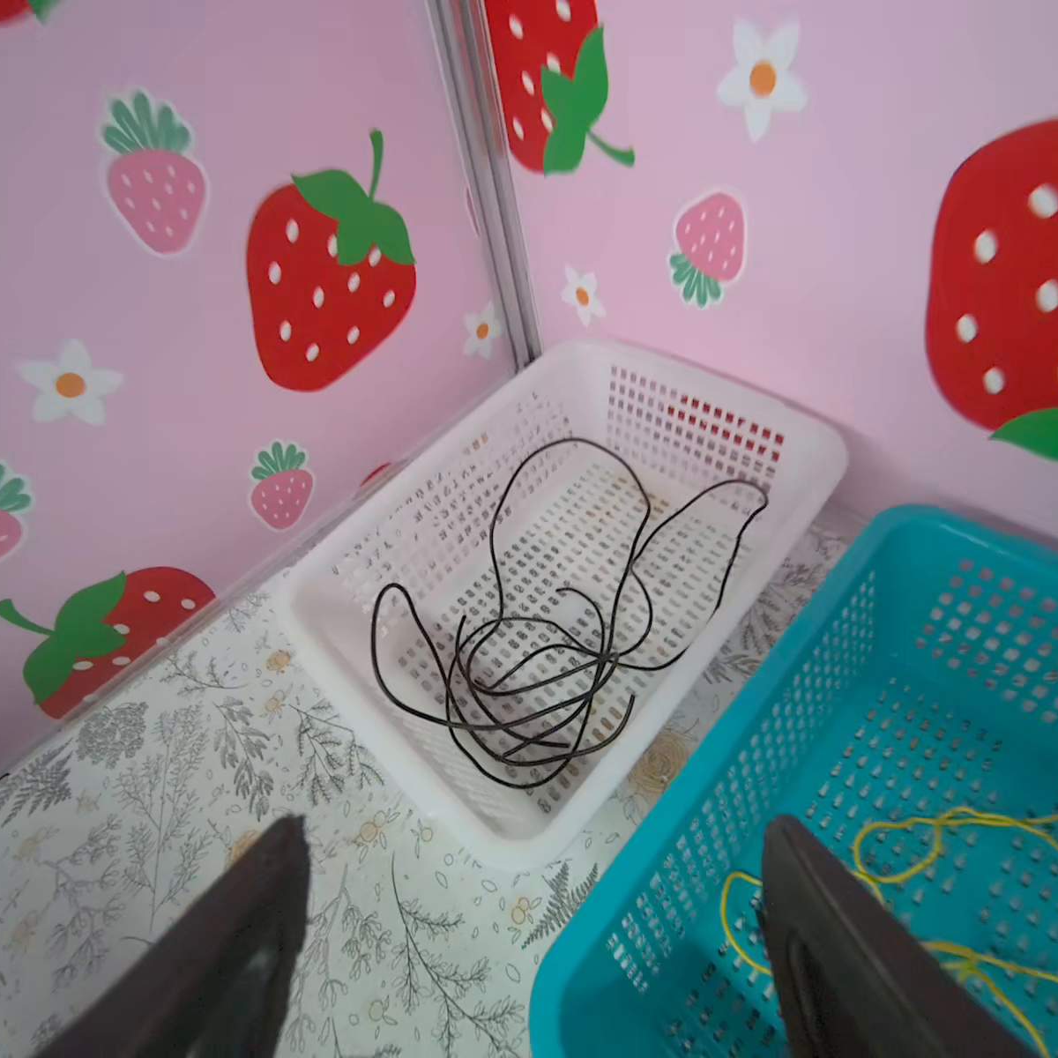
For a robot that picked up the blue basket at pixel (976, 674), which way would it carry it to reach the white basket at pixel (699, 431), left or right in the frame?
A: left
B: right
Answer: A
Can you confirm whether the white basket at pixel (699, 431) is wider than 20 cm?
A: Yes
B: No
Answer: A
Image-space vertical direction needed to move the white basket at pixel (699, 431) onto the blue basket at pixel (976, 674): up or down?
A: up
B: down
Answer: B
